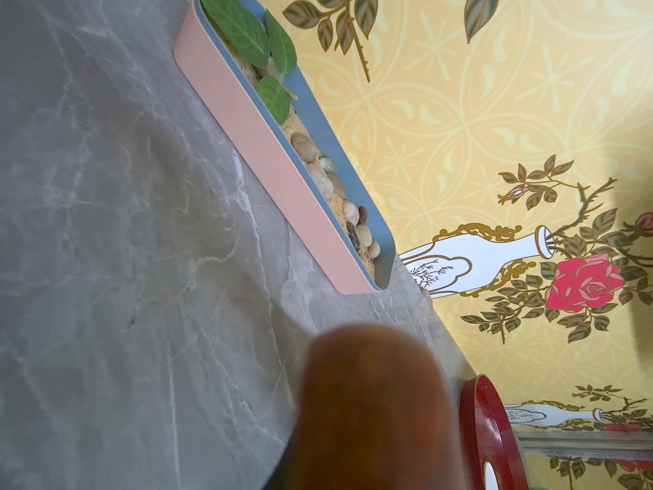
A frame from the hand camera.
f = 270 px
Range to point (73, 312), in metres?
0.129
what is distance between point (251, 253) and point (73, 312)
Use metres.
0.103
What is the depth value of point (560, 188), in metres?
0.343
